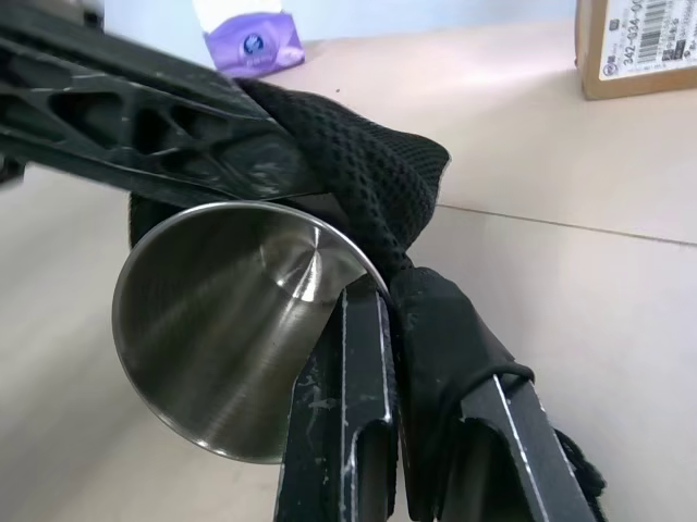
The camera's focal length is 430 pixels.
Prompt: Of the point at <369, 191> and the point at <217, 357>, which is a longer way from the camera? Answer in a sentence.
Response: Between the point at <369, 191> and the point at <217, 357>, the more distant from the lens is the point at <217, 357>.

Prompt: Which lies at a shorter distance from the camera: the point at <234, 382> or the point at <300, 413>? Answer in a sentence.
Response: In this photo, of the point at <234, 382> and the point at <300, 413>, the one closer to the camera is the point at <300, 413>.

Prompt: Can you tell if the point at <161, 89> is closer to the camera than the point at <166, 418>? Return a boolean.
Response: True

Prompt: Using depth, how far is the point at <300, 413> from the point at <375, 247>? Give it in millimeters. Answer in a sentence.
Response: The vector from the point at <300, 413> to the point at <375, 247> has a length of 39 mm.

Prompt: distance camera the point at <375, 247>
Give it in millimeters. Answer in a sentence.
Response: From where the picture was taken, the point at <375, 247> is about 86 mm away.

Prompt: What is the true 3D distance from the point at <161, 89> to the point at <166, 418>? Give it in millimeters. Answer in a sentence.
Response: The actual distance between the point at <161, 89> and the point at <166, 418> is close to 68 mm.

